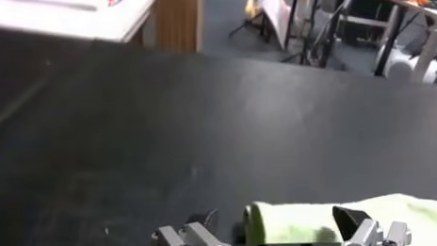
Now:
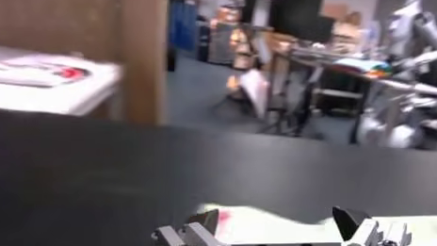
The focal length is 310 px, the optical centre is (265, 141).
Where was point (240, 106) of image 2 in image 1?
[259, 33]
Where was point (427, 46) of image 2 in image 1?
out of view
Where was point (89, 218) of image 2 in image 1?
[194, 154]
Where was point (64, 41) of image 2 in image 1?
out of view
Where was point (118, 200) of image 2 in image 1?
[213, 136]
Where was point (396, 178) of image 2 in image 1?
out of view
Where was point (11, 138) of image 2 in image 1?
[84, 67]
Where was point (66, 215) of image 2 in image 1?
[172, 150]
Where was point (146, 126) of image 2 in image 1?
[209, 57]
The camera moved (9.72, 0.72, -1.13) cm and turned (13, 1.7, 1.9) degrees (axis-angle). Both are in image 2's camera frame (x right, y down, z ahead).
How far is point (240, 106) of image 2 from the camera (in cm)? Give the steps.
Same point in image 1: (259, 33)
Lens distortion: small
Without the rotation = (259, 33) rotated by (-13, -1.7, -1.9) degrees = (248, 108)
Parallax in x = 248 - 240 = 8 px, too small to triangulate
Estimated depth ≈ 363.7 cm
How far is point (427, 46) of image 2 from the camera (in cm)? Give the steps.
Same point in image 1: out of view, so can't triangulate
Estimated depth ≈ 259.3 cm
